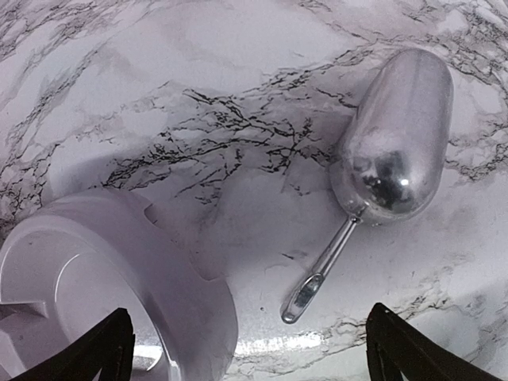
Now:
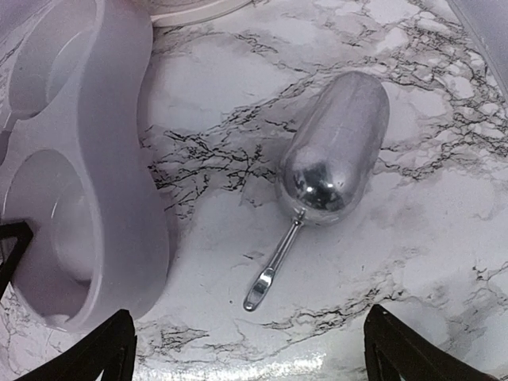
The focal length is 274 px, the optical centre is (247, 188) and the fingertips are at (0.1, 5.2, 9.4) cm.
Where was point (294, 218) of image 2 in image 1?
[352, 215]
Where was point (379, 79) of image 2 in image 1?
[443, 62]
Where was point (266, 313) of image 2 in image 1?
[303, 322]
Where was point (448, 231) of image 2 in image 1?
[494, 238]
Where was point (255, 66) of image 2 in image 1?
[305, 22]
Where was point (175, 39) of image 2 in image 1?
out of view
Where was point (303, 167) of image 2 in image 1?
[376, 155]
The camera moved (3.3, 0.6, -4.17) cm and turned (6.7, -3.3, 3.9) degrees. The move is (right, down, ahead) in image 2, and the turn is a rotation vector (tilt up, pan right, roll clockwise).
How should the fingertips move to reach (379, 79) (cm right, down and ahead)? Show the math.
Same point in image 1: (443, 62)
Lens distortion: too large to triangulate
Depth ≈ 18.5 cm
Right of the camera ≈ 10.3 cm
Down from the camera ≈ -8.4 cm
Offset = (right, down, depth) − fingertips = (10.3, -8.4, 18.5) − (0.1, 5.2, 9.4) = (10.2, -13.6, 9.1) cm
Would the fingertips close on that exact spot? no
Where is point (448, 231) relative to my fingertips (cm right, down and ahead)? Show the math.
Same point in image 1: (494, 238)
Lens distortion: too large to triangulate
Depth ≈ 15.8 cm
Right of the camera ≈ 14.4 cm
Down from the camera ≈ 3.1 cm
Offset = (right, down, depth) − fingertips = (14.4, 3.1, 15.8) − (0.1, 5.2, 9.4) = (14.3, -2.1, 6.4) cm
Would the fingertips close on that exact spot? no
